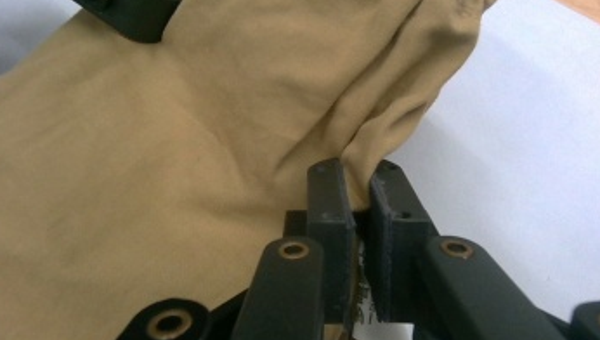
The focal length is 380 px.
camera distance: pixel column 378, row 113 less than pixel column 51, row 151? Answer: yes
Work out how far pixel column 28, row 287 is from the camera's viewpoint. (in millimetres) Tell me briefly. Answer: It's 105 mm away.
Distance from camera to pixel column 198, row 236: does it exceed 70 mm? Answer: yes
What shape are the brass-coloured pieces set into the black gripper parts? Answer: Round, like rings
camera to the tan cloth at column 158, row 169 distance pls
(in millimetres) Tell me briefly. Answer: About 124 mm.
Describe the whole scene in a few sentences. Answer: A black two-fingered gripper is pinching the edge of a wrinkled tan cloth, which covers much of the view. The cloth lies over a white surface, and part of another black object shows at the top left. A small patch of light brown is visible in the top right corner.
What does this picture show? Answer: It shows a black gripper holding a fold of tan fabric above a white surface.
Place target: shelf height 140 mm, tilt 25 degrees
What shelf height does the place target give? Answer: The shelf height given is 140 mm.
